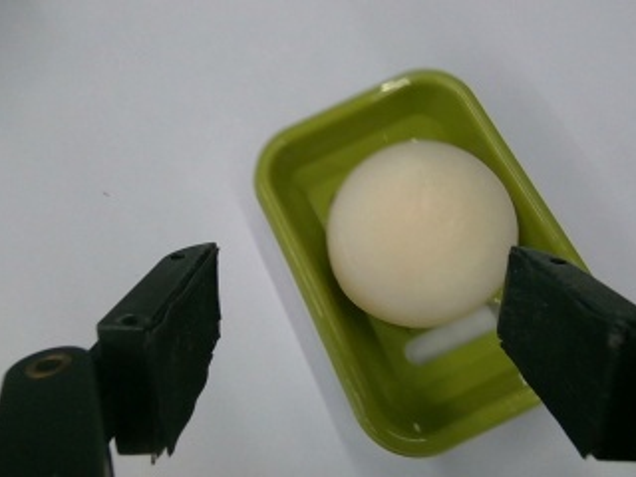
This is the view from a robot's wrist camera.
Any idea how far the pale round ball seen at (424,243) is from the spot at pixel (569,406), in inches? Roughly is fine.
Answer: 3
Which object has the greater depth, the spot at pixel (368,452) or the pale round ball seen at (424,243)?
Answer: spot at pixel (368,452)
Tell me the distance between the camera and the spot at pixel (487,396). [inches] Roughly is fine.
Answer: 6
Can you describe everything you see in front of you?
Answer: A green rectangular tray with rounded corners sits at an angle on a plain, pale surface. Inside it are a large, pale, rounded object and a smaller whitish, elongated piece partly hidden beside it. The dark jaws of my gripper reach in from the lower left and the right.
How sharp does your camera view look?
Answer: The image is somewhat soft and slightly blurry.
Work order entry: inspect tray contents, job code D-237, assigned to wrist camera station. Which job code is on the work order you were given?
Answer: D-237
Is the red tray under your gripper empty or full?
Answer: The tray is green, not red, and it's holding items.
